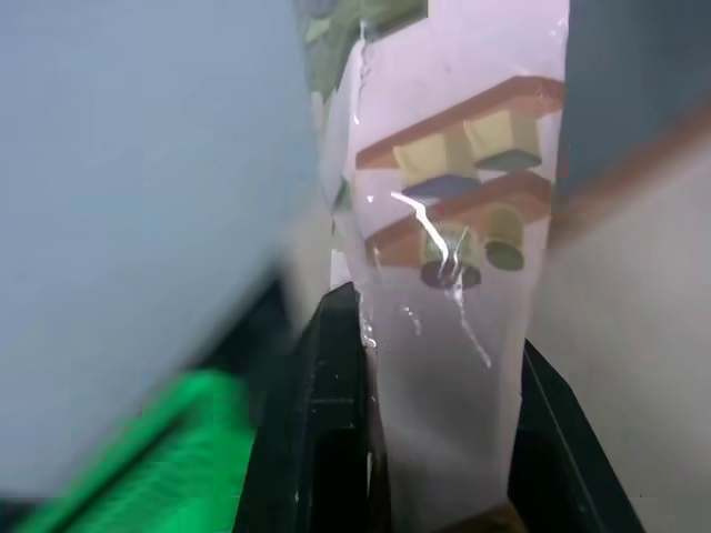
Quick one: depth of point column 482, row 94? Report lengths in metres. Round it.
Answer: Approximately 0.06 metres.
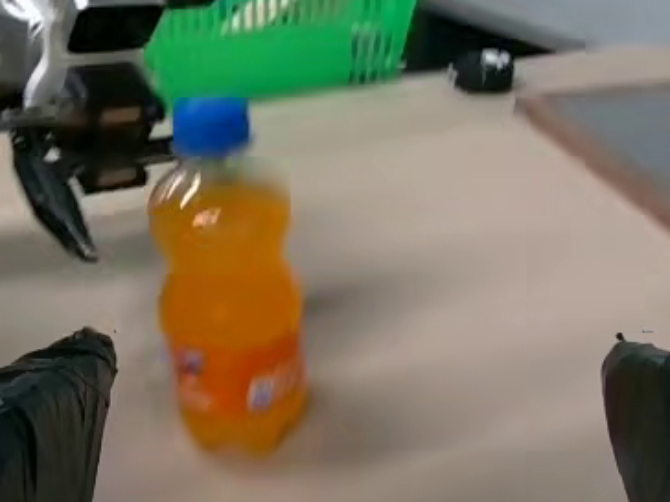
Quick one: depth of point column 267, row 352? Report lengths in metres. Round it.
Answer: Approximately 0.27 metres.
